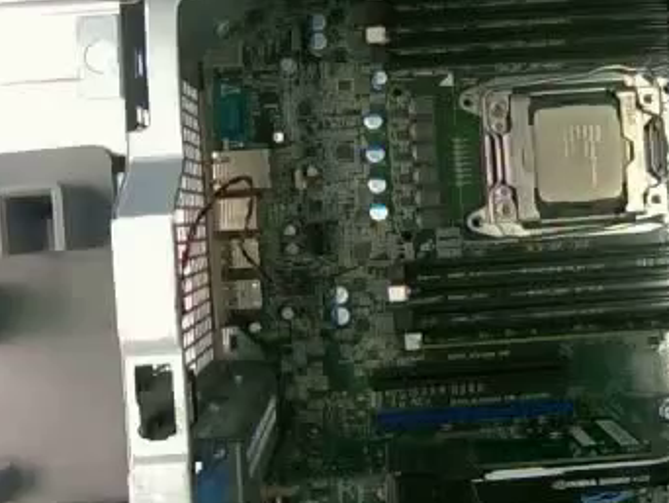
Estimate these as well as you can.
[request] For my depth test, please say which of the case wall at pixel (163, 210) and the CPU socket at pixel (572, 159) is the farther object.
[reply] The farther one is the CPU socket.
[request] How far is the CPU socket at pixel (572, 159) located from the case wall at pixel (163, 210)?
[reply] Straight line: 20.6 cm.
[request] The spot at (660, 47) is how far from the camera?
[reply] Roughly 34.4 cm from the viewpoint.
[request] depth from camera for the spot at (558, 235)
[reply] About 35.0 cm.
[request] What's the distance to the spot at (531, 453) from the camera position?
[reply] The camera is 30.3 cm from the spot at (531, 453).
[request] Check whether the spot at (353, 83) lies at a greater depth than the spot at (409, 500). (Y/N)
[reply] Y
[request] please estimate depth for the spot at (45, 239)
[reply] The depth is 36.8 cm.
